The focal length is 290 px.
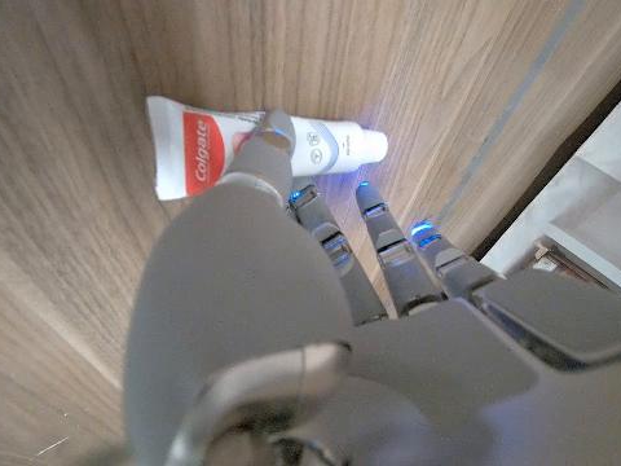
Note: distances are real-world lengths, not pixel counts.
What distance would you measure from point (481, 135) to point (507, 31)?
60 millimetres

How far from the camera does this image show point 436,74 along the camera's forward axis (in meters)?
0.141

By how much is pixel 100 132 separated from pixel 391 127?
0.123 meters

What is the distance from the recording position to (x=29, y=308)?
11.2cm

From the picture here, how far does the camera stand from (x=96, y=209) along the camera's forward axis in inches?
3.97

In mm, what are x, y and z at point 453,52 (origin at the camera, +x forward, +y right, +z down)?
(137, 65, -75)

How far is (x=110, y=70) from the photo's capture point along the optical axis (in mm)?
80

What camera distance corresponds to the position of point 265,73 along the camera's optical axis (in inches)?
3.99

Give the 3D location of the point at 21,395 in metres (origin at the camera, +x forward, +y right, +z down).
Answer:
(0.141, -0.153, 0.079)

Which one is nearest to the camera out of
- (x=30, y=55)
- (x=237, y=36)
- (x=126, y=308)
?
(x=30, y=55)

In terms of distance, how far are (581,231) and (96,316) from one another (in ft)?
1.836

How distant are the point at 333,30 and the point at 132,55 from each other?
0.213 ft

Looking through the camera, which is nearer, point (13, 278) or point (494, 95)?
point (13, 278)

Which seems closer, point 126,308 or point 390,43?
point 390,43

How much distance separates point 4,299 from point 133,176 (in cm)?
7.0

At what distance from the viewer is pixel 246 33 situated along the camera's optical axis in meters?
0.091

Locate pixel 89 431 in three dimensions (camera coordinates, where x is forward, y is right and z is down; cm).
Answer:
(19.7, -16.2, 13.4)

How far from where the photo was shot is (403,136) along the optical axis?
0.157 metres

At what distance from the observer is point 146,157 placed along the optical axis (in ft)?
0.323

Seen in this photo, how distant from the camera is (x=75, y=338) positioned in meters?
0.134

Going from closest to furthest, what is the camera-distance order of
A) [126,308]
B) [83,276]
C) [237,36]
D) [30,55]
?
[30,55], [237,36], [83,276], [126,308]

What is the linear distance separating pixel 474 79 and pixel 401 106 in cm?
4.6

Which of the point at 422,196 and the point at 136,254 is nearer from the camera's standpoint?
the point at 136,254
